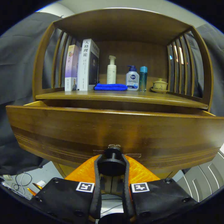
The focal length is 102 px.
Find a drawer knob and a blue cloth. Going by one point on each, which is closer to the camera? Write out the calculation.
Drawer knob: at (112, 166), depth ≈ 10.9 cm
Blue cloth: at (110, 87), depth ≈ 39.1 cm
Compare the depths: 10.9 < 39.1
Closer to the camera: drawer knob
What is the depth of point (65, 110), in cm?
13.3
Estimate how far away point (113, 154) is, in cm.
13.3
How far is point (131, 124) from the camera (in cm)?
13.1
